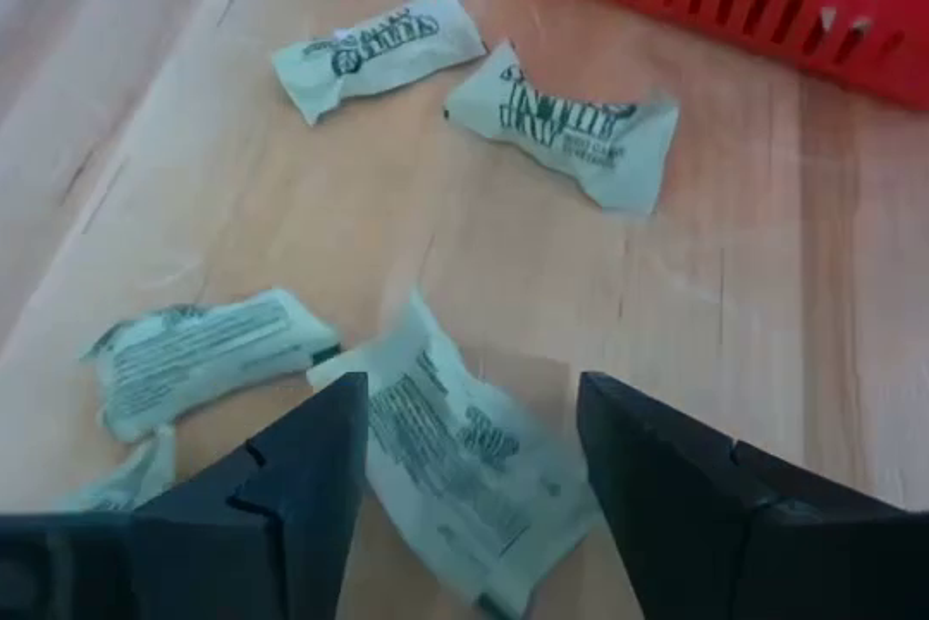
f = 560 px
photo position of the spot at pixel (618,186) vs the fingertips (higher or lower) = higher
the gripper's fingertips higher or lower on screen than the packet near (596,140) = lower
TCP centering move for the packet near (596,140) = right by 0.03 m, up by 0.05 m
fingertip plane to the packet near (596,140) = 0.03 m
